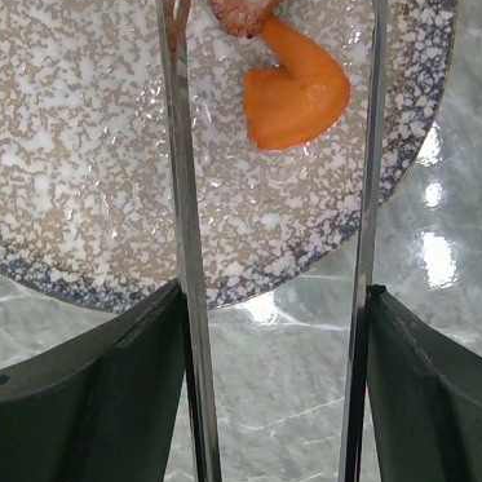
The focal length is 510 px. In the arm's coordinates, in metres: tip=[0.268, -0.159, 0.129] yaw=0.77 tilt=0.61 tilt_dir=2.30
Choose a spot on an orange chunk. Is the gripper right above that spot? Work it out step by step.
Orange chunk: at (295, 100)
Where the gripper would land: (283, 210)
Offset right in the image ≈ 0.006 m
Offset up in the image ≈ 0.053 m
Image right, in the arm's axes = (cos(yaw), sin(yaw)) = (cos(0.77), sin(0.77)) = (0.718, 0.696)
Image up, in the arm's axes = (-sin(yaw), cos(yaw)) = (-0.696, 0.718)
Move = offset right * image right + offset up * image up = 0.006 * (0.718, 0.696) + 0.053 * (-0.696, 0.718) = (-0.033, 0.042) m
New position = tip + move = (0.268, -0.159) + (-0.033, 0.042) = (0.235, -0.117) m
Length of the move = sqrt((-0.033)^2 + 0.042^2) = 0.053 m
Lined up (within 0.02 m)? 0.053 >= 0.02, so no
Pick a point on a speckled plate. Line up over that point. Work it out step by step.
Speckled plate: at (29, 146)
Where the gripper would land: (283, 210)
Offset right in the image ≈ -0.123 m
Offset up in the image ≈ 0.031 m
Image right, in the arm's axes = (cos(yaw), sin(yaw)) = (cos(0.77), sin(0.77)) = (0.718, 0.696)
Image up, in the arm's axes = (-sin(yaw), cos(yaw)) = (-0.696, 0.718)
Move = offset right * image right + offset up * image up = -0.123 * (0.718, 0.696) + 0.031 * (-0.696, 0.718) = (-0.110, -0.063) m
New position = tip + move = (0.268, -0.159) + (-0.110, -0.063) = (0.158, -0.222) m
Length of the move = sqrt((-0.110)^2 + (-0.063)^2) = 0.127 m
Already lined up (within 0.02 m)? 0.127 >= 0.02, so no
